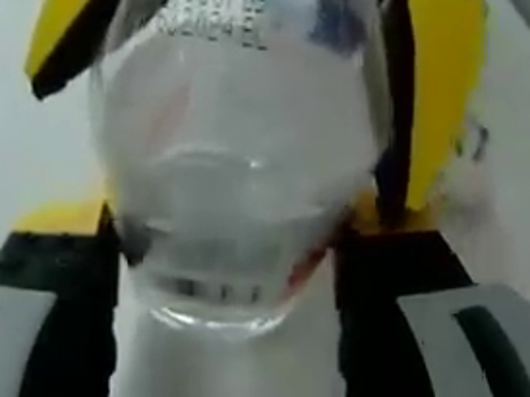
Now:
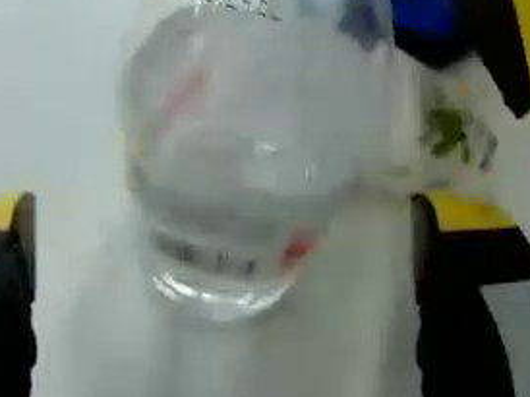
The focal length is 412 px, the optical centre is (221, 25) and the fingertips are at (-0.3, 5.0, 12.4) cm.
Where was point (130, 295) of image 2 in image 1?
[133, 328]
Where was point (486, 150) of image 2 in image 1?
[478, 141]
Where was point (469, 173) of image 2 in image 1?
[461, 166]
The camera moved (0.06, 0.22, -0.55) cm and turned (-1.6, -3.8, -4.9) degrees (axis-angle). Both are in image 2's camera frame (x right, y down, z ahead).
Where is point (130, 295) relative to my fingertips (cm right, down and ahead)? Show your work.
Match in image 1: (133, 328)
Lens distortion: too large to triangulate
Depth: about 13.5 cm
Right of the camera: about -3.6 cm
Down from the camera: about 10.7 cm
Offset = (right, down, depth) - fingertips = (-3.6, 10.7, 13.5) - (-0.3, 5.0, 12.4) = (-3.3, 5.7, 1.1) cm
Between the fingers? no
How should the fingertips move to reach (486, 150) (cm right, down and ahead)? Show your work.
Match in image 1: (478, 141)
Lens distortion: too large to triangulate
Depth: about 14.7 cm
Right of the camera: about 11.6 cm
Down from the camera: about 5.4 cm
Offset = (right, down, depth) - fingertips = (11.6, 5.4, 14.7) - (-0.3, 5.0, 12.4) = (11.9, 0.4, 2.3) cm
Between the fingers? no
